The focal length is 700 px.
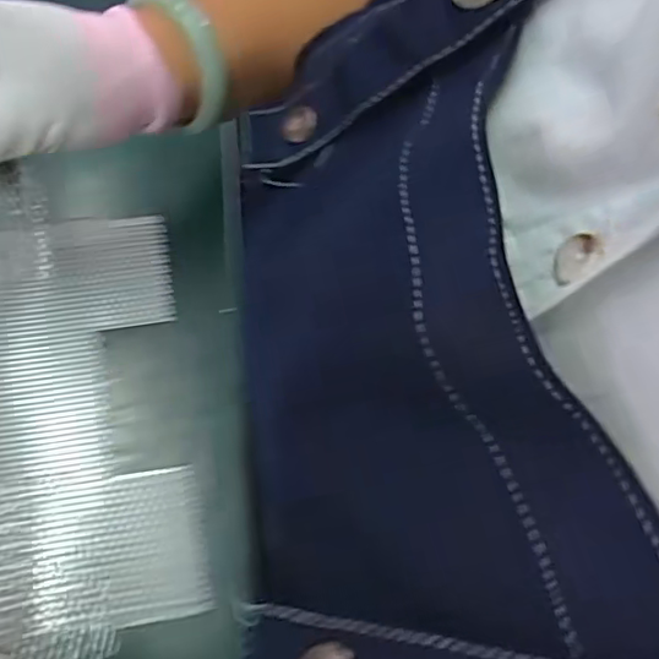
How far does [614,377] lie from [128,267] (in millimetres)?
277

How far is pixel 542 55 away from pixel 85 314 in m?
0.273

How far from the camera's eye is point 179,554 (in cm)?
35.1

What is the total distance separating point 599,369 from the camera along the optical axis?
0.175 meters

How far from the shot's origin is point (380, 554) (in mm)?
226

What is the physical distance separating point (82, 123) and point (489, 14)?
158mm

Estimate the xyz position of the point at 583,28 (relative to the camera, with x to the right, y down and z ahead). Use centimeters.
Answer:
(6.5, -7.9, 18.3)

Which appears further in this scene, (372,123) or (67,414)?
(67,414)

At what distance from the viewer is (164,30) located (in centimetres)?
29.3

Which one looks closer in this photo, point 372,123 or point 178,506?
point 372,123

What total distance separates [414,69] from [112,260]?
22.9 centimetres

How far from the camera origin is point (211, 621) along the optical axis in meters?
0.344

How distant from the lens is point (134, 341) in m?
0.379

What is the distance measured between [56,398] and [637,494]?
0.278 metres

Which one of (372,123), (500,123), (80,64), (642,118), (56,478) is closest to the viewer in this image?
(642,118)

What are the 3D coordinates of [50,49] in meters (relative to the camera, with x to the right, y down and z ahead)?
(-0.110, -0.110, 0.251)

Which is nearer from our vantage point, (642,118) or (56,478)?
(642,118)

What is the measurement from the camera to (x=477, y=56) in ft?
0.658

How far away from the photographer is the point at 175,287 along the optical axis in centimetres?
39.0

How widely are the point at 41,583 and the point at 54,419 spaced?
0.241ft

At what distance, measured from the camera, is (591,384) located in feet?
0.581

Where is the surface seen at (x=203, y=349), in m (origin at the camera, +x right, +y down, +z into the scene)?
(-0.069, 0.009, 0.384)

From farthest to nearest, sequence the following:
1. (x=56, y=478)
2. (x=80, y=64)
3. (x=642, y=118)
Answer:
1. (x=56, y=478)
2. (x=80, y=64)
3. (x=642, y=118)
